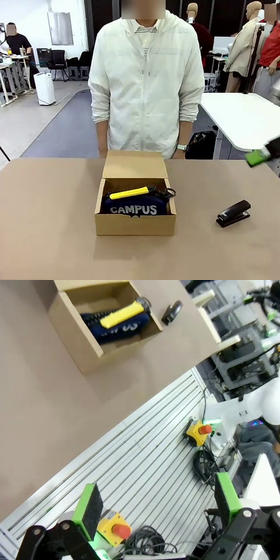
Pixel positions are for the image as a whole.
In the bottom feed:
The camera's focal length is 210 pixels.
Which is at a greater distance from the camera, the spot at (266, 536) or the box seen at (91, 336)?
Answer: That would be the box seen at (91, 336).
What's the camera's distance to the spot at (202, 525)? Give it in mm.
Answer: That's 816 millimeters.
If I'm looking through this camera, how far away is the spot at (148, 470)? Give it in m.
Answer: I'd estimate 0.70 meters.
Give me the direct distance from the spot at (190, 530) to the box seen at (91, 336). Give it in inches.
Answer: My estimate is 31 inches.
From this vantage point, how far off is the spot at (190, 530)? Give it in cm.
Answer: 77 centimeters or so.
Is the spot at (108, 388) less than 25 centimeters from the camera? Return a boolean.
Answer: false
